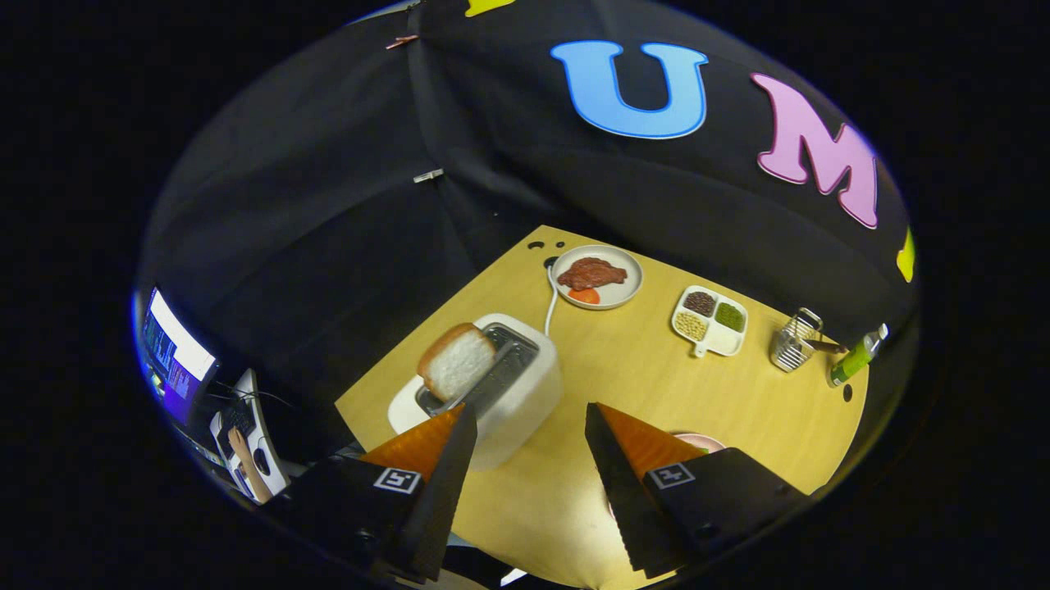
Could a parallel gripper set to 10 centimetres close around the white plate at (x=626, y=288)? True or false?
False.
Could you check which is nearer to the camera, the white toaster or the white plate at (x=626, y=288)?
The white toaster.
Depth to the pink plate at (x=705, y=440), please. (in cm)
Approximately 28.6 centimetres.
